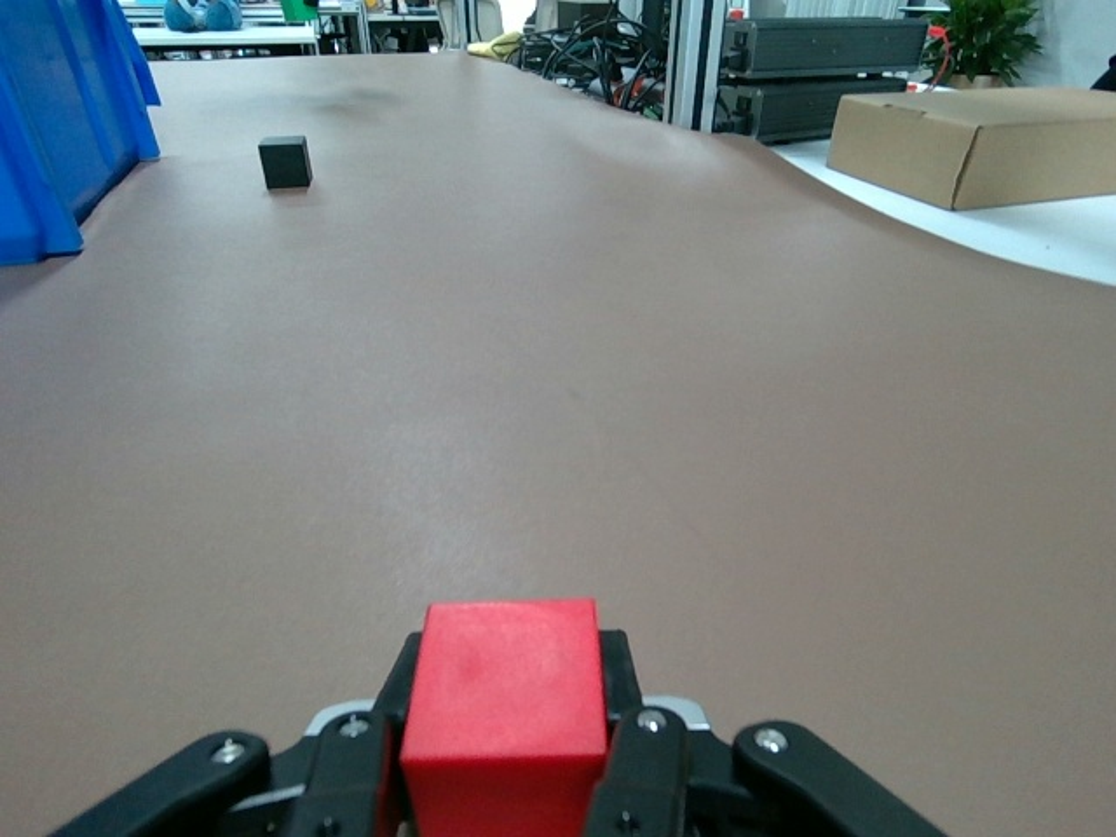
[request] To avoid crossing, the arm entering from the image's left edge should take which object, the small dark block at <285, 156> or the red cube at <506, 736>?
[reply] the small dark block
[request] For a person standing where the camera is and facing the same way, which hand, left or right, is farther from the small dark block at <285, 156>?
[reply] right
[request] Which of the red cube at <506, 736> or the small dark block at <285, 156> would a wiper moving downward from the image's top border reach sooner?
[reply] the small dark block
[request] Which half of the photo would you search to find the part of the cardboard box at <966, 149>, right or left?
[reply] right
